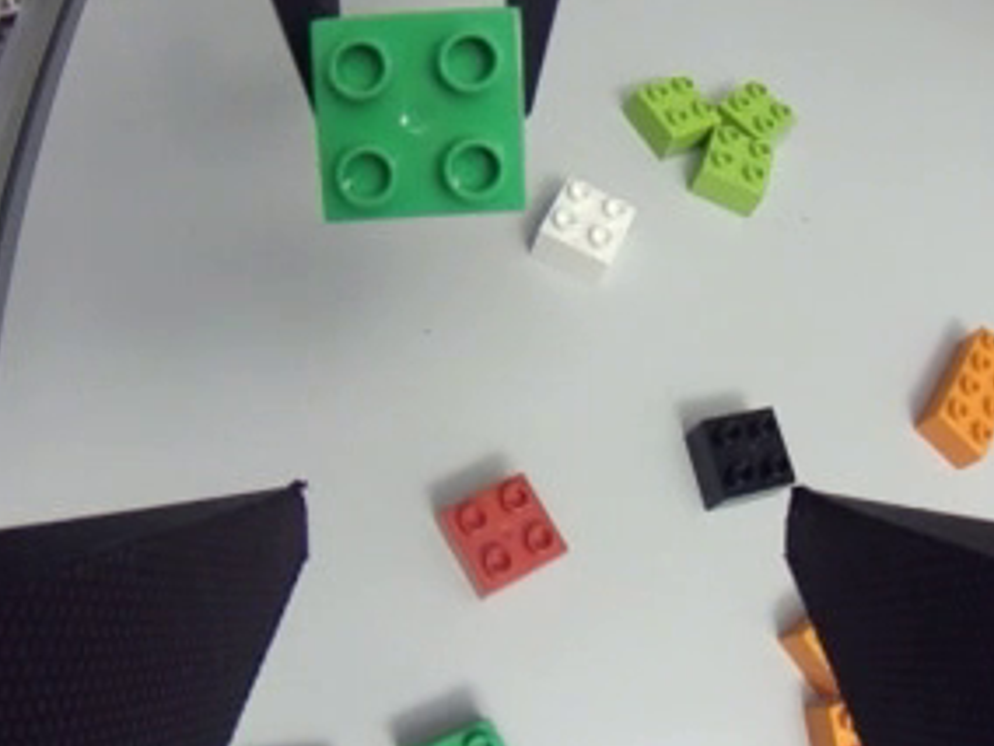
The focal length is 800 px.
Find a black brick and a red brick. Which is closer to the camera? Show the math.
Black brick: pixel (736, 453), depth ~ 28.5 cm
Red brick: pixel (502, 527), depth ~ 25.4 cm
Comparison: 25.4 < 28.5
Answer: red brick
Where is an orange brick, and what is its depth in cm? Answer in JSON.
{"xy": [971, 397], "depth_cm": 32.2}
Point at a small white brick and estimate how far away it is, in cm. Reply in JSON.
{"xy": [589, 225], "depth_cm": 31.8}
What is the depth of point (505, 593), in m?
0.262
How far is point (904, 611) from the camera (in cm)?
7.6
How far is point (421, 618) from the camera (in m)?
0.251
